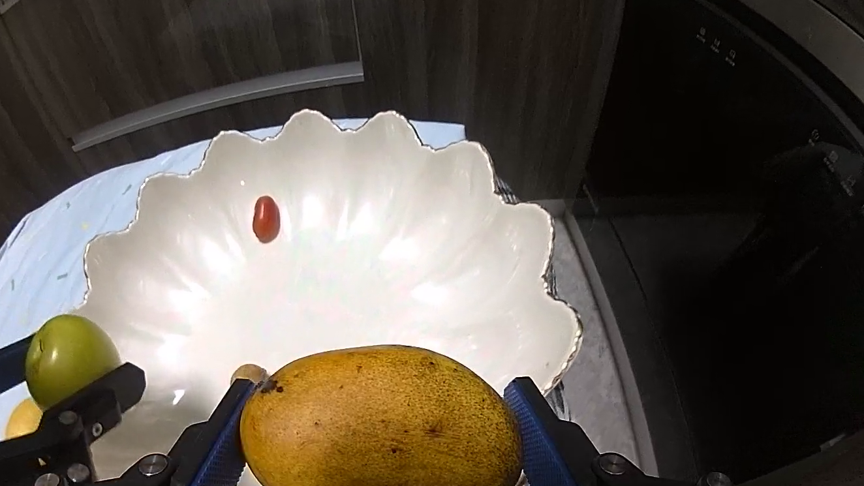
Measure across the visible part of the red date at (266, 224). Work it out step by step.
Physical size ≈ 3.4 cm
Opposite edges: (266, 196), (266, 243)
Apparent size = 243 - 196 = 47 px
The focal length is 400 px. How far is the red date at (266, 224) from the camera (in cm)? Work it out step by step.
Distance = focal length · physical size / apparent size = 400 · 3.4 / 47 = 28.9 cm
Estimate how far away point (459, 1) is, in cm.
47.5
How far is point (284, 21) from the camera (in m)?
0.488
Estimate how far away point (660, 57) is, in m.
0.381
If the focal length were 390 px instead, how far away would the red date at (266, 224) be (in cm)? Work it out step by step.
Distance = focal length · physical size / apparent size = 390 · 3.4 / 47 = 28.2 cm
